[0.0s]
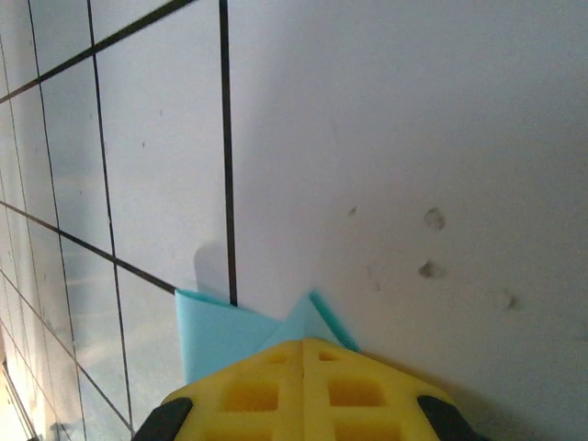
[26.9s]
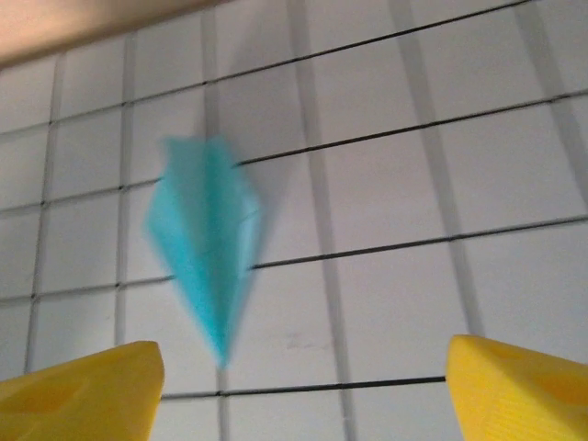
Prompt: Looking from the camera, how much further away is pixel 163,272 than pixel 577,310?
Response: Pixel 163,272 is 0.084 m farther back.

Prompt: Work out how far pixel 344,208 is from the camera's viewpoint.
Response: The depth is 0.308 m.

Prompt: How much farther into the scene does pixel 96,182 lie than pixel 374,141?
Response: Roughly 0.063 m farther from the camera.

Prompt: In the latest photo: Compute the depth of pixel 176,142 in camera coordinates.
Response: Pixel 176,142 sits about 0.361 m away.

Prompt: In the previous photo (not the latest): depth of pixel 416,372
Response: Depth: 0.074 m.

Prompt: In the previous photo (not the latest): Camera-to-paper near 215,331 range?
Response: Roughly 0.122 m.

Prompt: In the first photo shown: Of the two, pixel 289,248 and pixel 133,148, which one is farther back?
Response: Looks like pixel 133,148.

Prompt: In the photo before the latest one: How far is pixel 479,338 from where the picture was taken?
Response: About 0.065 m.

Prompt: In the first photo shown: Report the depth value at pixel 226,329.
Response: About 0.118 m from the camera.

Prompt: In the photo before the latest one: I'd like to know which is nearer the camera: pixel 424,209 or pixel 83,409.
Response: That would be pixel 424,209.

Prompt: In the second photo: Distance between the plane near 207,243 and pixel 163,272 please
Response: About 0.059 m apart.

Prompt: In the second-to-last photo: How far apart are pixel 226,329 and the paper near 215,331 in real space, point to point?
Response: ~0.007 m

